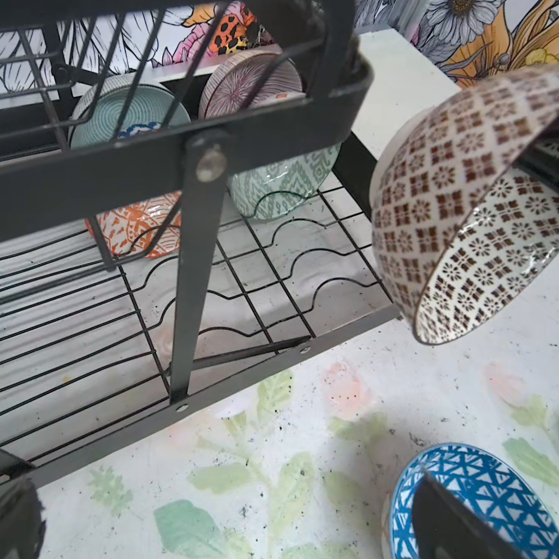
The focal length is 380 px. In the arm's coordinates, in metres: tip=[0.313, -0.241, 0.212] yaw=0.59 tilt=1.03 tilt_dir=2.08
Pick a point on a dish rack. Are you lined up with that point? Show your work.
Dish rack: pixel (48, 348)
Going straight down, the gripper lands at: (187, 530)
Offset right in the image ≈ -0.116 m
Offset up in the image ≈ 0.118 m
Image right, in the arm's axes = (cos(yaw), sin(yaw)) = (cos(0.59), sin(0.59)) = (0.831, 0.556)
Image up, in the arm's axes = (-sin(yaw), cos(yaw)) = (-0.556, 0.831)
Move = offset right · image right + offset up · image up = -0.116 · (0.831, 0.556) + 0.118 · (-0.556, 0.831) = (-0.162, 0.034) m
Goal = tip + move = (0.313, -0.241) + (-0.162, 0.034) = (0.151, -0.207) m
Distance to move = √((-0.162)² + 0.034²) = 0.166 m
Lined up (within 0.02 m)? 0.166 ≥ 0.02, so no
